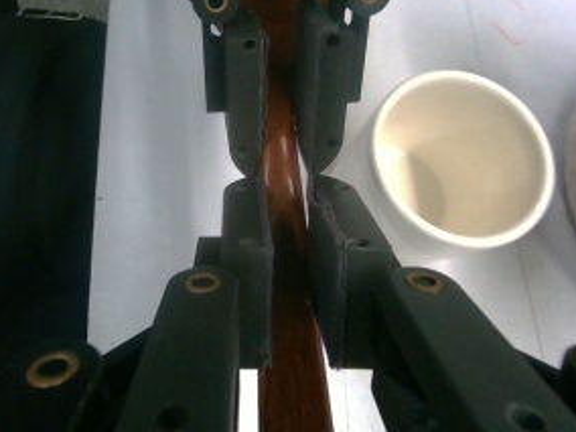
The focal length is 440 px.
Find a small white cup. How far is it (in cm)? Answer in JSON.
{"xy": [463, 159], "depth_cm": 18.5}
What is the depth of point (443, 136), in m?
0.186
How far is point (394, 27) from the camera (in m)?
0.245
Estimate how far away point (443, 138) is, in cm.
18.8
